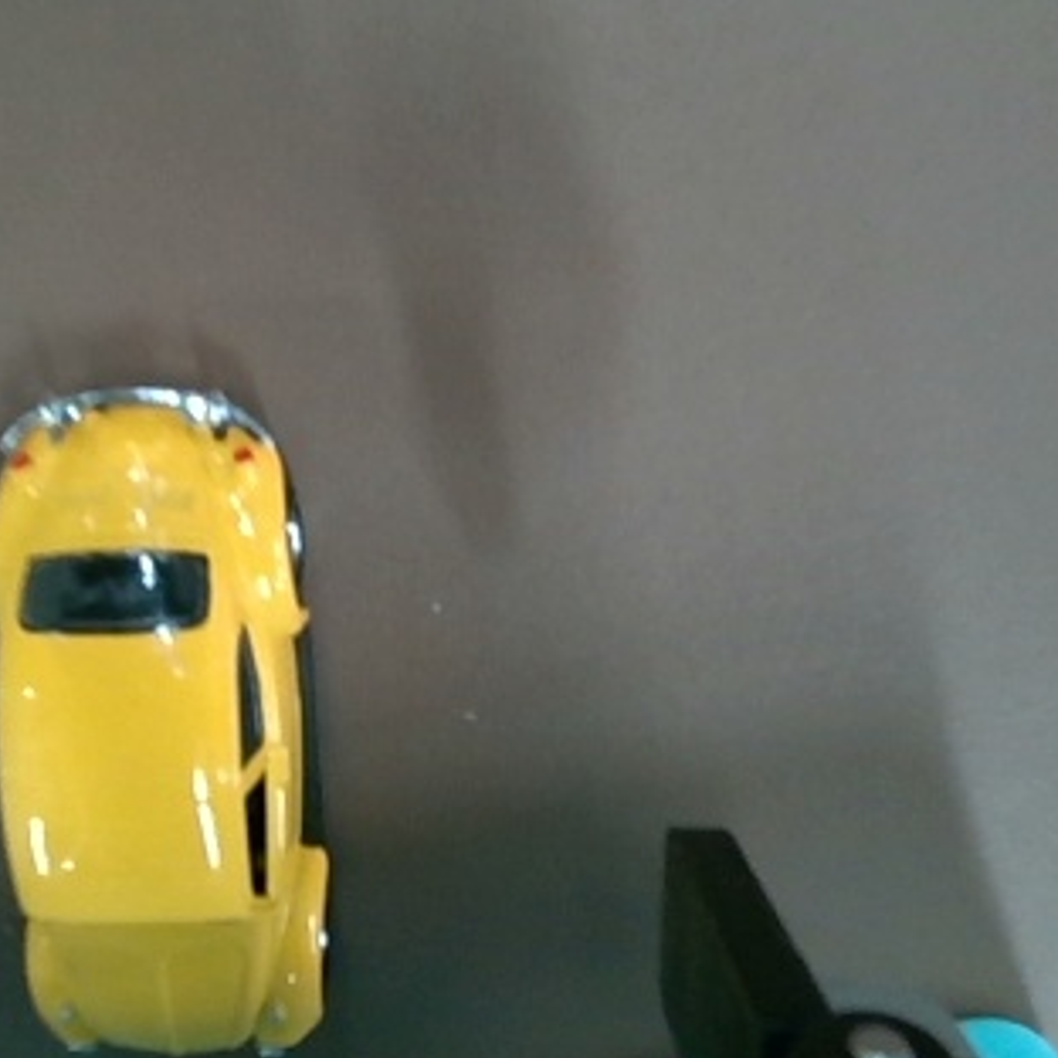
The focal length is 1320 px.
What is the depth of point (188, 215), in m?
0.189
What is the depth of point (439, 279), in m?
0.189
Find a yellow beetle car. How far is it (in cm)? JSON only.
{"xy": [171, 873], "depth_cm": 17.1}
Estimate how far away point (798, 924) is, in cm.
20.9
